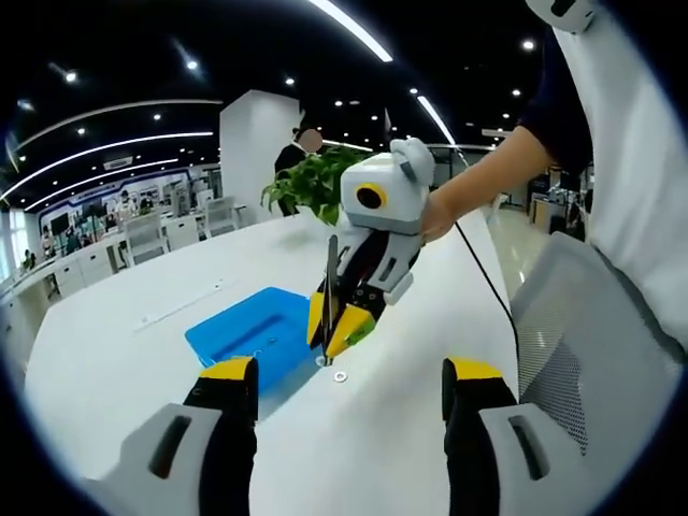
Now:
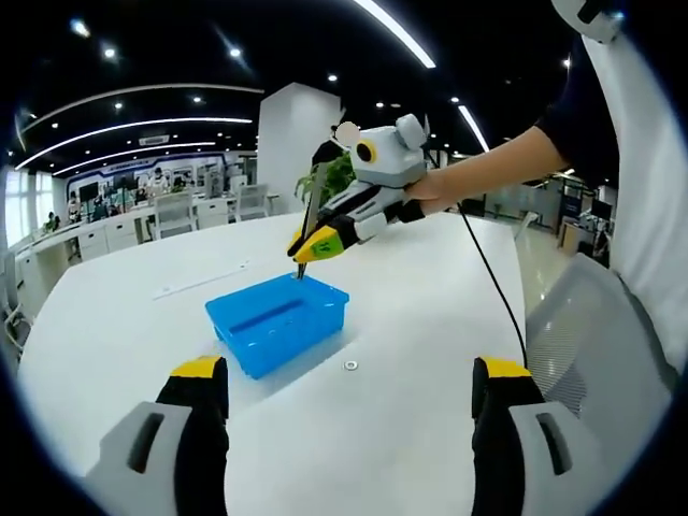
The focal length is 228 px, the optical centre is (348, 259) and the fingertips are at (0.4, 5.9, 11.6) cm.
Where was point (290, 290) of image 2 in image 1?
[267, 306]
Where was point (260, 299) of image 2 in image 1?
[239, 320]
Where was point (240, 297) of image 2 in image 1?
[219, 320]
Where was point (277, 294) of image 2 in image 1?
[255, 312]
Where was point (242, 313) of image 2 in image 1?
[222, 337]
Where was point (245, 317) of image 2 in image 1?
[226, 341]
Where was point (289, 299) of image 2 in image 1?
[267, 316]
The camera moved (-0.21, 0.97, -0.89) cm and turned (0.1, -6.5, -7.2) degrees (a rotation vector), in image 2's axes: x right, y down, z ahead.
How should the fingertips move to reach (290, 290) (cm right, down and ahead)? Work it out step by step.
Same point in image 1: (267, 306)
Lens distortion: small
With the camera's turn undone = (267, 306) rotated by (-0.1, 6.5, 7.2) degrees = (290, 296)
Parallax in y = 296 - 290 = 6 px, too small to triangulate
Depth ≈ 36.2 cm
Right of the camera ≈ -9.5 cm
Down from the camera ≈ 5.2 cm
From the fingertips = (right, down, depth) - fingertips = (-9.5, 5.2, 36.2) - (0.4, 5.9, 11.6) = (-9.9, -0.7, 24.6) cm
Would the fingertips close on that exact spot? no
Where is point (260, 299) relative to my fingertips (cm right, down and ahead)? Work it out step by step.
Same point in image 1: (239, 320)
Lens distortion: too large to triangulate
Depth ≈ 32.0 cm
Right of the camera ≈ -13.3 cm
Down from the camera ≈ 6.1 cm
From the fingertips = (right, down, depth) - fingertips = (-13.3, 6.1, 32.0) - (0.4, 5.9, 11.6) = (-13.7, 0.2, 20.4) cm
Would the fingertips close on that exact spot? no
